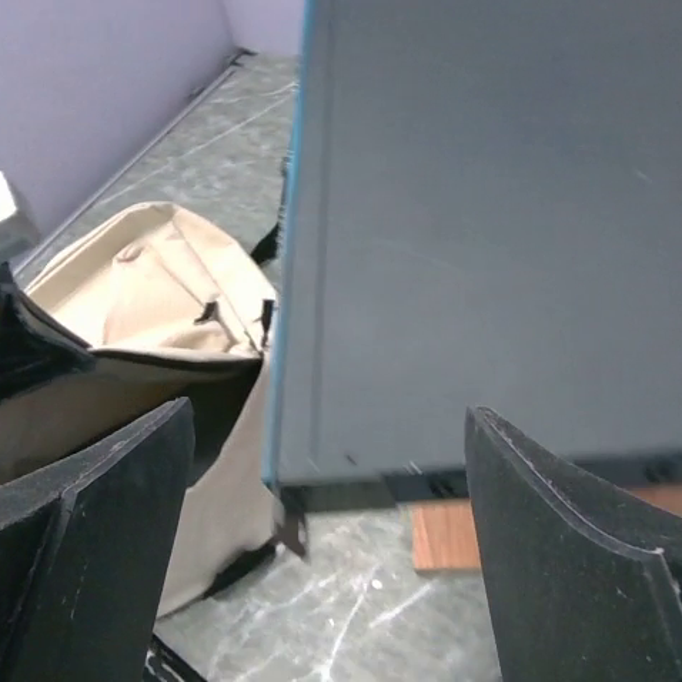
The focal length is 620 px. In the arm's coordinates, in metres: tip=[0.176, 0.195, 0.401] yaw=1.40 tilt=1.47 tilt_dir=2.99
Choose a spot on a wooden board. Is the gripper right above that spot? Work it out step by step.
Wooden board: pixel (445, 532)
Where the gripper would land: (448, 650)
Error right in the image ≈ 0.006 m
Error up in the image ≈ 0.085 m
Image right, in the arm's axes = (cos(yaw), sin(yaw)) = (cos(1.40), sin(1.40)) = (0.170, 0.985)
Image up, in the arm's axes = (-sin(yaw), cos(yaw)) = (-0.985, 0.170)
Move = error right × image right + error up × image up = 0.006 × (0.170, 0.985) + 0.085 × (-0.985, 0.170) = (-0.083, 0.020) m
Target = tip + move = (0.176, 0.195) + (-0.083, 0.020) = (0.093, 0.215) m
Distance to move = √((-0.083)² + 0.020²) = 0.085 m
Lined up (within 0.02 m)? 0.085 ≥ 0.02, so no
